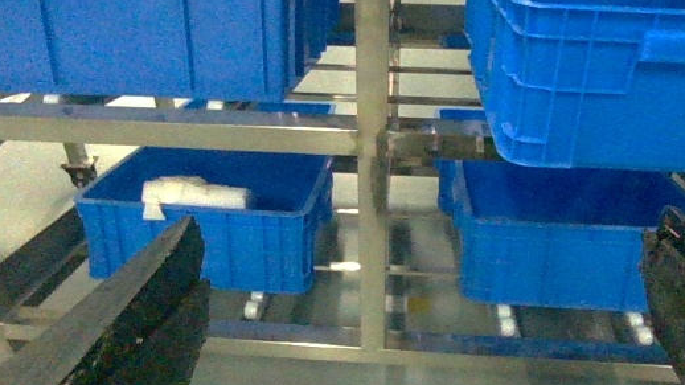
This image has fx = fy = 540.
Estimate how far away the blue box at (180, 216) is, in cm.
93.7
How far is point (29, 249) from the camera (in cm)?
98.6
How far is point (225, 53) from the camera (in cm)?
69.1
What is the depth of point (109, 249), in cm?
95.0
